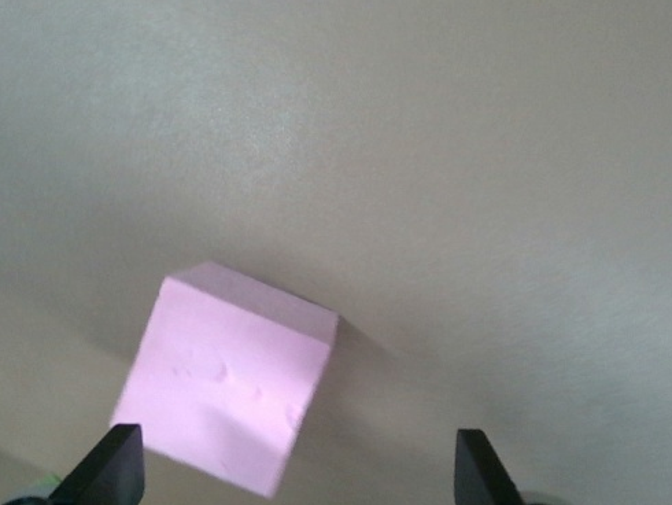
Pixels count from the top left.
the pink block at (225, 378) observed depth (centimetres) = 18
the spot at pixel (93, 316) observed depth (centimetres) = 24
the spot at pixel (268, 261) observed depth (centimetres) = 24
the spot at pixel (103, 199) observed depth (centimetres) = 24
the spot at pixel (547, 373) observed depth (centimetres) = 24
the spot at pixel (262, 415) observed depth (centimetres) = 19
